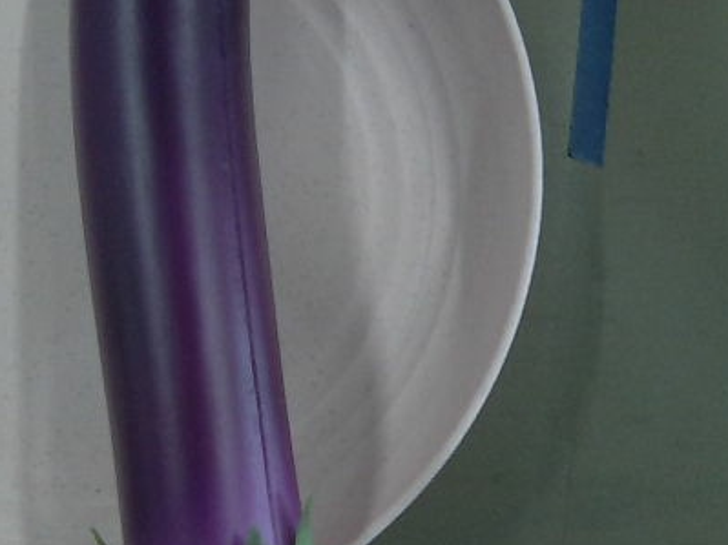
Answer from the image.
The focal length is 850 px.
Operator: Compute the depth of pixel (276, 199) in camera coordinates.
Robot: 23.1 cm
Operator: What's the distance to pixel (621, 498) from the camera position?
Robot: 23.2 cm
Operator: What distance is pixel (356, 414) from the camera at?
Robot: 22.1 cm
